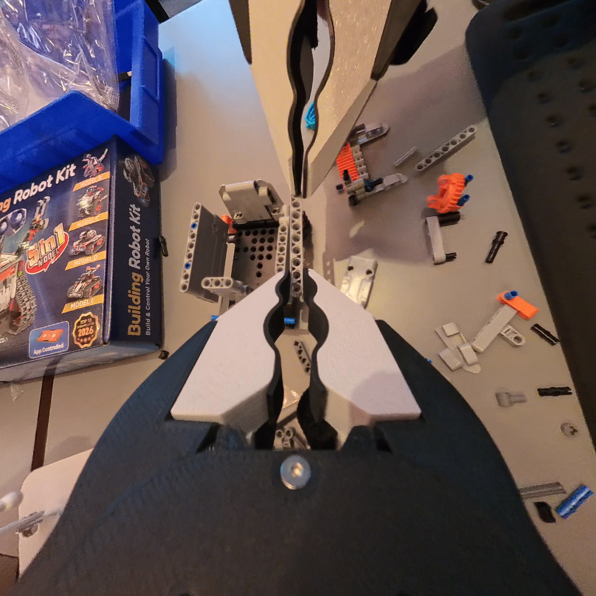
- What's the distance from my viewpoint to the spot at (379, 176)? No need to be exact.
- 9 inches
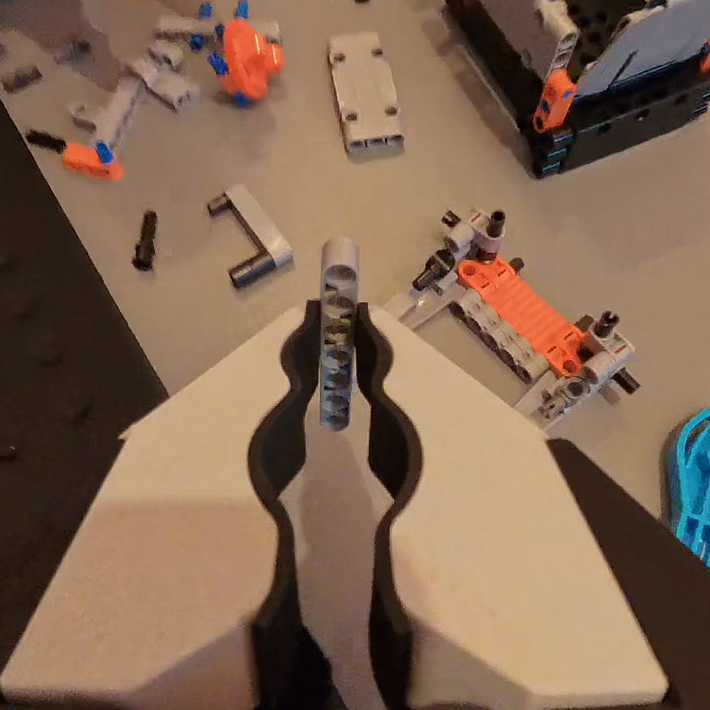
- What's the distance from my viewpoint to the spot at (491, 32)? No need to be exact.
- 11 inches
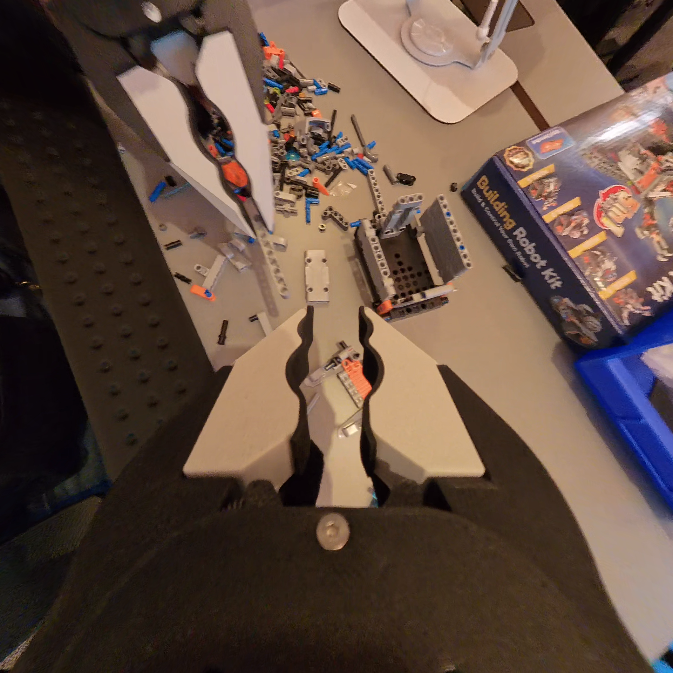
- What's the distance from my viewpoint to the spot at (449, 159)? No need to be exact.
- 14 inches
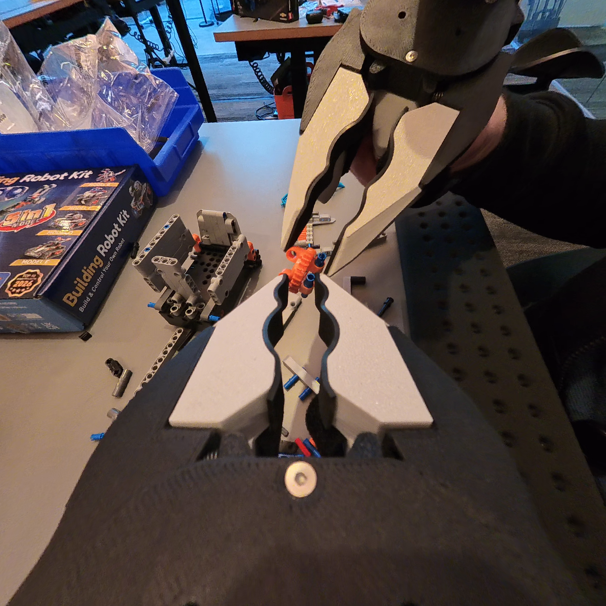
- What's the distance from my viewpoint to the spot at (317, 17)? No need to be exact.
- 44 inches
